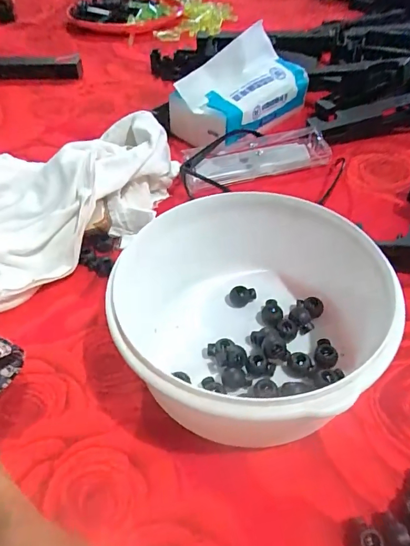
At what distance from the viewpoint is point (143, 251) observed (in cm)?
28.0

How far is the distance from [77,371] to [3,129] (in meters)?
0.401

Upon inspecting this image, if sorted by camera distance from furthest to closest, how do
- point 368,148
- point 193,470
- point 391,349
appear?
1. point 368,148
2. point 193,470
3. point 391,349

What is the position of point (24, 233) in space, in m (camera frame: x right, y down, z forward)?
(-0.152, -0.033, 0.347)

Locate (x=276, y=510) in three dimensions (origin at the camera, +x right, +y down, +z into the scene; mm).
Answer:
(38, 128, 222)

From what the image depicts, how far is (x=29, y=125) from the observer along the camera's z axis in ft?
1.834

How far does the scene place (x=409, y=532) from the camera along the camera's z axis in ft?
0.670

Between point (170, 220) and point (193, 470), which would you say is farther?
point (170, 220)

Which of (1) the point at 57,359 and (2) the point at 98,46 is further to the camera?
(2) the point at 98,46

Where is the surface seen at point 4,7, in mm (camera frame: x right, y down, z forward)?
(-437, -582, 901)

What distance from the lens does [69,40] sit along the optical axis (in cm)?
85.9

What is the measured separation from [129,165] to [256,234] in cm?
14.8

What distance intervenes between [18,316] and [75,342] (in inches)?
2.16

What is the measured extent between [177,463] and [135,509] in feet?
0.109

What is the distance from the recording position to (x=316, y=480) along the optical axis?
0.231 m

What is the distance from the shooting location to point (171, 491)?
0.233 m

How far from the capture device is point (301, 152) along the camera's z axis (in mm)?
444

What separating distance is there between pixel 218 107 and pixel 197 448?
1.140 ft

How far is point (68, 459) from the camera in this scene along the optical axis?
24.2 centimetres

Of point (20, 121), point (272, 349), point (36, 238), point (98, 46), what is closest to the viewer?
point (272, 349)

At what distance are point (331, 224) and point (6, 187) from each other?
28.7cm

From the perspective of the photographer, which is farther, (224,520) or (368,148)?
(368,148)

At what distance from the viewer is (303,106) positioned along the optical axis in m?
0.556
